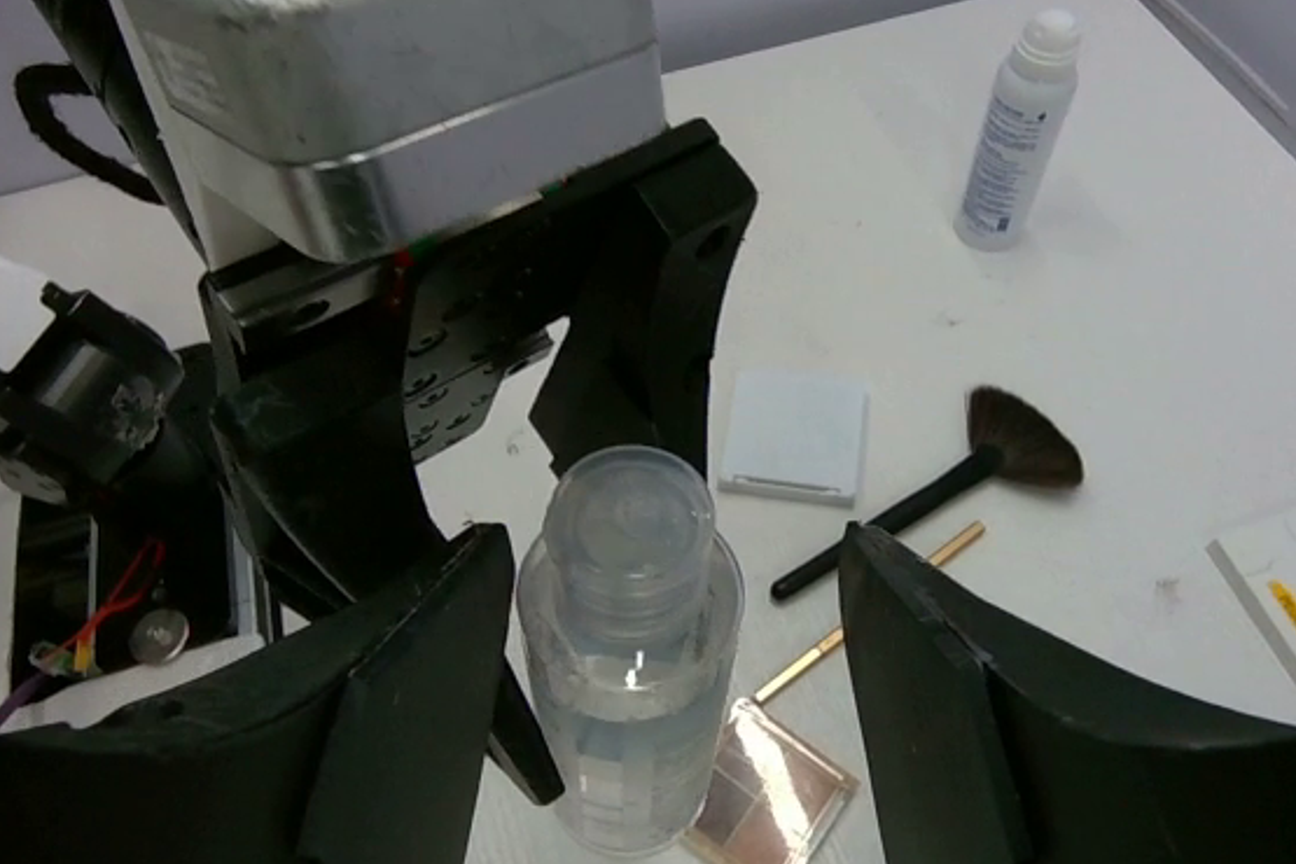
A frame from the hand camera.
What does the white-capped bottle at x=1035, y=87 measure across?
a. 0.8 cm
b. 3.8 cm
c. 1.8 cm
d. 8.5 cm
b. 3.8 cm
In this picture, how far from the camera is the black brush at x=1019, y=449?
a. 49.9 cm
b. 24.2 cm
a. 49.9 cm
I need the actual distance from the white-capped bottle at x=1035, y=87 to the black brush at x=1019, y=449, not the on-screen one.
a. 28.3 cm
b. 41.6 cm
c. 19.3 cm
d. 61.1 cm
c. 19.3 cm
